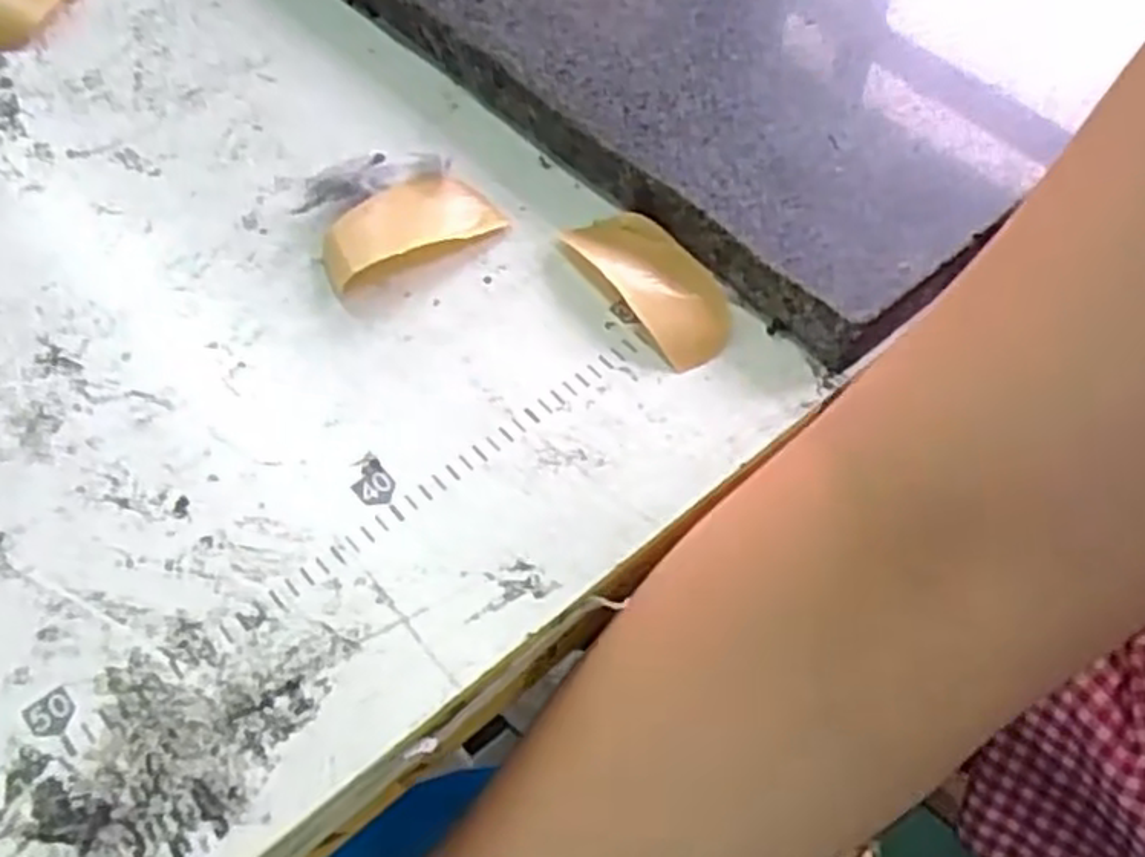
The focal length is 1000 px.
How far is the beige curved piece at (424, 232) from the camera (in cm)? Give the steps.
Edges: (323, 263), (488, 199)
Actual span ≈ 6.0 cm
Span in the image = √((488 - 323)² + (263 - 199)²) = 177 px
Distance = focal length × actual span / span in the image = 1000 × 6.0 / 177 = 33.9 cm
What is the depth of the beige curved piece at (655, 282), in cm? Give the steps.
Edges: (595, 220), (720, 353)
Actual span ≈ 6.0 cm
Span in the image = √((720 - 595)² + (353 - 220)²) = 183 px
Distance = focal length × actual span / span in the image = 1000 × 6.0 / 183 = 32.8 cm
